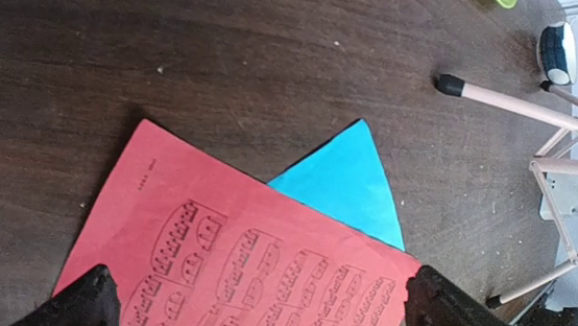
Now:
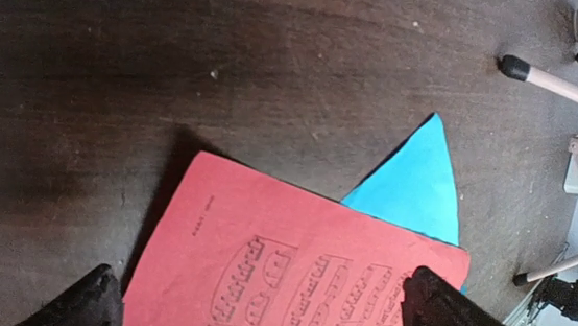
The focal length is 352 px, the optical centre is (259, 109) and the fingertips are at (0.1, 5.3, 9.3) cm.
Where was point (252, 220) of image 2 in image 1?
[188, 186]
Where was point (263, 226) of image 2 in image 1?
[196, 192]
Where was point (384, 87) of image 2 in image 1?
[305, 92]
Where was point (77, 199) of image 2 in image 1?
[56, 149]
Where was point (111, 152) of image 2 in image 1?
[83, 117]
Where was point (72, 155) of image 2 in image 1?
[57, 116]
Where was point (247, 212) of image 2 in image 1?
[183, 178]
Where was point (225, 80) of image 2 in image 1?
[168, 75]
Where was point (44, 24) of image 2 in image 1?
[47, 27]
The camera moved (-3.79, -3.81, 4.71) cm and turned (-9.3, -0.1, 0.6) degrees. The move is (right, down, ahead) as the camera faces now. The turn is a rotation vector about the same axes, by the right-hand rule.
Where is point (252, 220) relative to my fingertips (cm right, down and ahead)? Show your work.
Same point in image 1: (188, 186)
Lens distortion: small
Corrected for the turn = (188, 186) rotated by (9.3, 0.1, -0.6) degrees = (191, 128)
Shift in y = 128 - 220 = -92 px
Pixels from centre = 128 - 109 = 19 px
Depth = (focal length · move down - pixels from centre · move ahead) / shift = (352 · (-3.81) - 19 · 4.71) / (-92) = (-1341.12 - 89.49) / (-92) = -1430.61 / (-92) = 15.6 cm
Right of the camera ≈ -0.3 cm
Down from the camera ≈ 5.1 cm
Offset = (right, down, depth) - fingertips = (-0.3, 5.1, 15.6) - (0.1, 5.3, 9.3) = (-0.4, -0.2, 6.3) cm
Between the fingers? no
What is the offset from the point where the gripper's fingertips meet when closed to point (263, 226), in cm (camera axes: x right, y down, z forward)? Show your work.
Same point in image 1: (196, 192)
Lens distortion: small
Corrected for the turn = (196, 192) rotated by (9.3, 0.1, -0.6) degrees = (199, 134)
Shift in y = 134 - 226 = -92 px
Pixels from centre = 134 - 109 = 25 px
Depth = (focal length · move down - pixels from centre · move ahead) / shift = (352 · (-3.81) - 25 · 4.71) / (-92) = (-1341.12 - 117.75) / (-92) = -1458.87 / (-92) = 15.9 cm
Right of the camera ≈ 0.2 cm
Down from the camera ≈ 5.5 cm
Offset = (right, down, depth) - fingertips = (0.2, 5.5, 15.9) - (0.1, 5.3, 9.3) = (0.1, 0.2, 6.6) cm
Between the fingers? no
